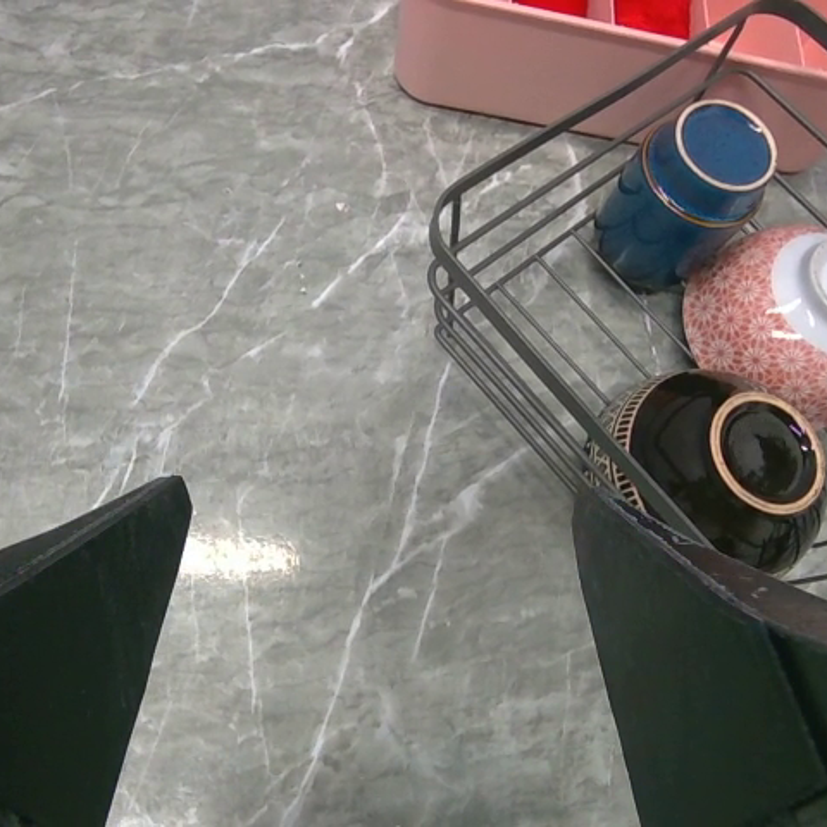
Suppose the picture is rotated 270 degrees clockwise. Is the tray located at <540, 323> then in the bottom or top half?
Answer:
top
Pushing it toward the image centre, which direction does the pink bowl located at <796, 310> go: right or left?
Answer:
left
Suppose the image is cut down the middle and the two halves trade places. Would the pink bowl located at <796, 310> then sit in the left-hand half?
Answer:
yes
